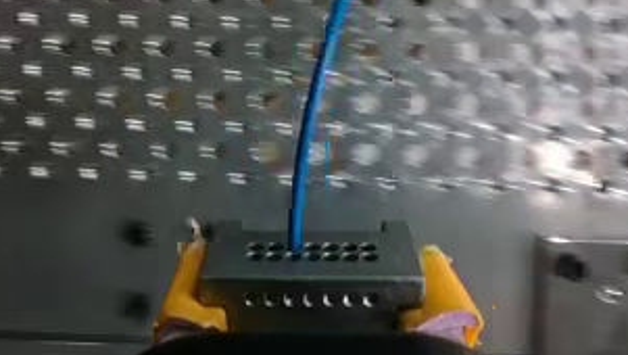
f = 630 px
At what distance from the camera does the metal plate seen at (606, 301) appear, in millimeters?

I'd say 245 millimeters.

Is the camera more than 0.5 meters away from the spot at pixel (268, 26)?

no

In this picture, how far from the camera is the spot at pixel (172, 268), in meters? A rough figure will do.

Approximately 0.25 meters.

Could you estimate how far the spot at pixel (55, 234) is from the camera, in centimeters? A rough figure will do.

Around 26 centimeters.

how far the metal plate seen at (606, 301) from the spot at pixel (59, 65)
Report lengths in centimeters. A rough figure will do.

They're about 23 centimeters apart.

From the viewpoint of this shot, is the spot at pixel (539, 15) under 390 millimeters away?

yes

